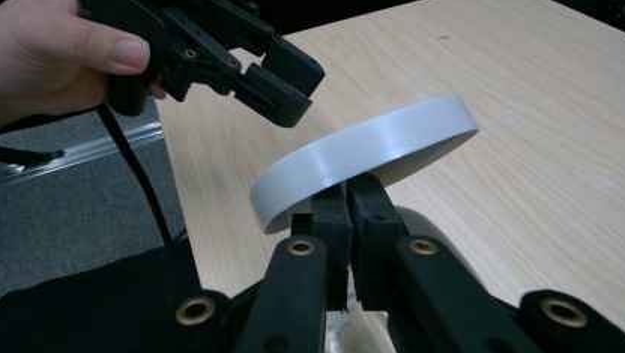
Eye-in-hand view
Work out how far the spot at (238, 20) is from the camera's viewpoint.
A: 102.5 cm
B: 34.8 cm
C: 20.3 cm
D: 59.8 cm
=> C: 20.3 cm
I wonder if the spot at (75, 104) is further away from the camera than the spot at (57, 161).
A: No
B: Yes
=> A: No
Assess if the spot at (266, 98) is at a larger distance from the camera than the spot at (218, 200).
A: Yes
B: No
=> B: No
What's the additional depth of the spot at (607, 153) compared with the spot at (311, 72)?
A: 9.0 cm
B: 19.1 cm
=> A: 9.0 cm
